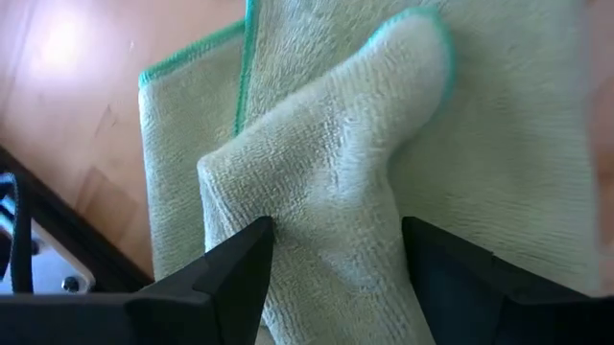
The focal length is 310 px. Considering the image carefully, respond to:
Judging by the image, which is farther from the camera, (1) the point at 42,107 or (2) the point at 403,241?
(1) the point at 42,107

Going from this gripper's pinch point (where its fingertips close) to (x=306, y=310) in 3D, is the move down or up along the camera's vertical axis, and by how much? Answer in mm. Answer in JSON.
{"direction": "down", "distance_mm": 31}

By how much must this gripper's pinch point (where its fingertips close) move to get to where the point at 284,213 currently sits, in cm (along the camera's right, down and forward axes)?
(-1.9, -0.6, 0.3)

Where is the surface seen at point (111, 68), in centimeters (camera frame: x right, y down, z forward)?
(-10.6, -5.7, 16.4)

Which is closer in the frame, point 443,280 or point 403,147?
point 443,280

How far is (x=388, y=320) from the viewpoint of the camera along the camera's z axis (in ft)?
0.351

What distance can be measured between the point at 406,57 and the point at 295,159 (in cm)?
5.0

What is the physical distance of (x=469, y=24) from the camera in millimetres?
110

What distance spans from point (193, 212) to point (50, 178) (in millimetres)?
116

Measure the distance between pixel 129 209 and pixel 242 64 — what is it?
0.111 metres

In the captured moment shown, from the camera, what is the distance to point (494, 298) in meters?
0.060

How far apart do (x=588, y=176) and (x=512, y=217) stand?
2.8 cm

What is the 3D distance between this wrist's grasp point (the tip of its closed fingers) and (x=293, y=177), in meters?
0.024

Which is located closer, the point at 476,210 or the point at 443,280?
the point at 443,280

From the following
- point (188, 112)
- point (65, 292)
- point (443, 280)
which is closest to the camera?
point (443, 280)

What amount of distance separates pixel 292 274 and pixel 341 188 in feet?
0.124

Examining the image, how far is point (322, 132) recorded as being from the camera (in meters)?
0.107

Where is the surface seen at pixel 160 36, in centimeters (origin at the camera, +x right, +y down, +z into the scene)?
(-7.4, -6.9, 15.4)

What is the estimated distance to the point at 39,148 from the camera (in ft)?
0.618

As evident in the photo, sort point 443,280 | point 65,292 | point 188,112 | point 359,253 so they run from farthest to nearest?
point 65,292
point 188,112
point 359,253
point 443,280

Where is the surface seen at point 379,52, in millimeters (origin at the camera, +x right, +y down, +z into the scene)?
(23, -41, 103)

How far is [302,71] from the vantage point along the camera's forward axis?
0.413ft

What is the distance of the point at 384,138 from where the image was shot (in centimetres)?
10.2

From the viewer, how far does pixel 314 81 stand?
124mm

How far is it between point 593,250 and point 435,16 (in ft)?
0.328

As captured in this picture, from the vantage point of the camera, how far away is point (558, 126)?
0.349 feet

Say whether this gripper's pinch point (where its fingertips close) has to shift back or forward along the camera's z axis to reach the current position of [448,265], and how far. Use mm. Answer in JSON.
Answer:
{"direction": "back", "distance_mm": 33}
